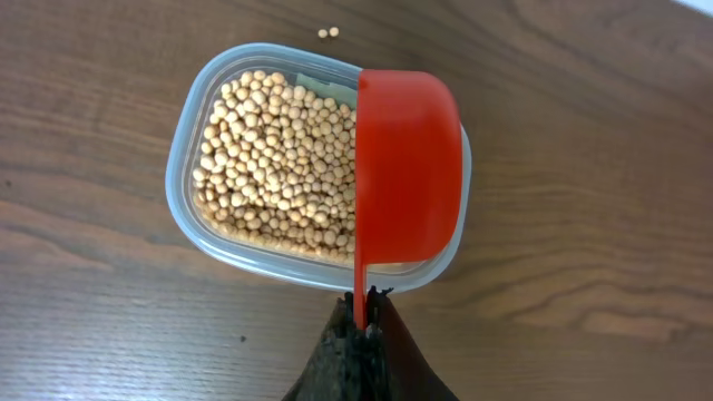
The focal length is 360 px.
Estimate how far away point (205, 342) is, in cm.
23.4
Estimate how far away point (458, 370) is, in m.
0.280
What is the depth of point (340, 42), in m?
0.280
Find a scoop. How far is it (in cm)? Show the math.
Position in the image: (409, 152)
Endpoints: (356, 199), (460, 200)
Span in the image = sqrt((460 - 356)**2 + (200 - 199)**2) = 104 px
Real span ~ 2.8 cm
Distance = focal length * real span / span in the image = 360 * 2.8 / 104 = 9.7 cm
